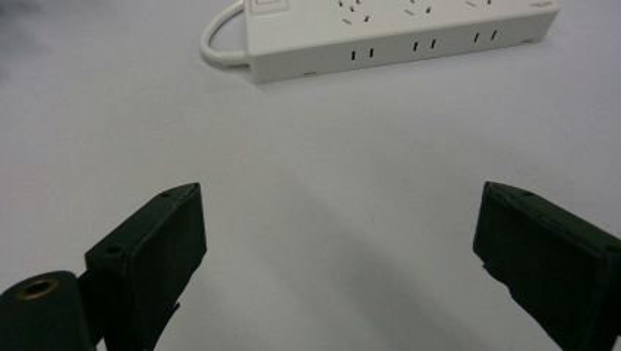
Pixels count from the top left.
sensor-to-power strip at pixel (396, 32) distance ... 21.0 centimeters
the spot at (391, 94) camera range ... 21.4 centimeters
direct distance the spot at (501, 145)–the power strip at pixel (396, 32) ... 9.8 centimeters
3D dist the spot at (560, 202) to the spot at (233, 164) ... 18.0 centimeters
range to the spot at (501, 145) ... 18.7 centimeters
